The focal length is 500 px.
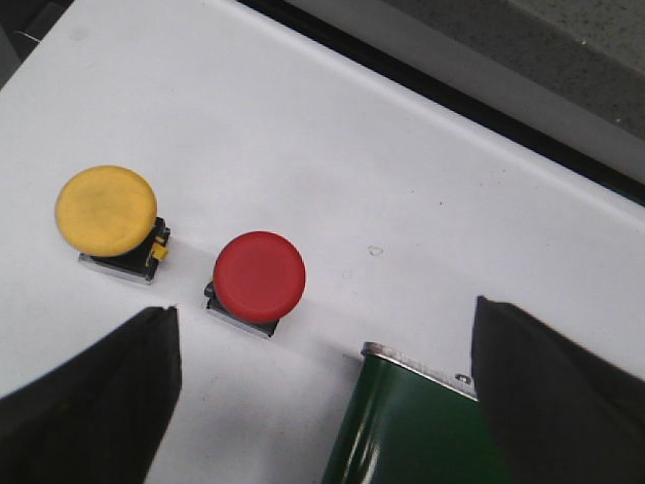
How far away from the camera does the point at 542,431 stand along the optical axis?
8.9 centimetres

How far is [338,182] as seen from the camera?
1.016 ft

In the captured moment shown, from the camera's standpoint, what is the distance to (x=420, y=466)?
0.206 m

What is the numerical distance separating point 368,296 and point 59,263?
166mm

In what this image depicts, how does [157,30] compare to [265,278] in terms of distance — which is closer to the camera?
[265,278]

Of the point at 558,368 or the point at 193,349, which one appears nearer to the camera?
the point at 558,368

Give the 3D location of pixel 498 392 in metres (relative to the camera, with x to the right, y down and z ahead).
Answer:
(0.037, 0.031, 0.106)

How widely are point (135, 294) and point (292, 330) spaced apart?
8.5 centimetres

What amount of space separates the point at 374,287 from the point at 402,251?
0.096 feet

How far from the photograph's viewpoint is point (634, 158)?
0.324 meters

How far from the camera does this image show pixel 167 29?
31.4cm

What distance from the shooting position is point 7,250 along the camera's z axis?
10.24 inches

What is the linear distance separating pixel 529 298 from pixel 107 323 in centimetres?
24.4

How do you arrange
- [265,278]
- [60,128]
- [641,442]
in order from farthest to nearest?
[60,128]
[265,278]
[641,442]

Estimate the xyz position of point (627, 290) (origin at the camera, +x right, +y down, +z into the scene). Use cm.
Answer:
(19.9, 3.1, 33.2)

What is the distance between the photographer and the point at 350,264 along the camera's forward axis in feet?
0.969

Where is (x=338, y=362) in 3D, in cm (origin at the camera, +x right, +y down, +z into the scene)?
(0.9, 6.5, 27.7)

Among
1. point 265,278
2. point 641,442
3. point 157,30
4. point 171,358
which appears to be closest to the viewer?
point 641,442

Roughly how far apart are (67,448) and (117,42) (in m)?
0.291

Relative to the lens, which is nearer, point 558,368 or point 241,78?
point 558,368

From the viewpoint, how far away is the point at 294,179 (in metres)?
0.304

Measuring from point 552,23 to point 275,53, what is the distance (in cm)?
16.4

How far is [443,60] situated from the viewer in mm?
314
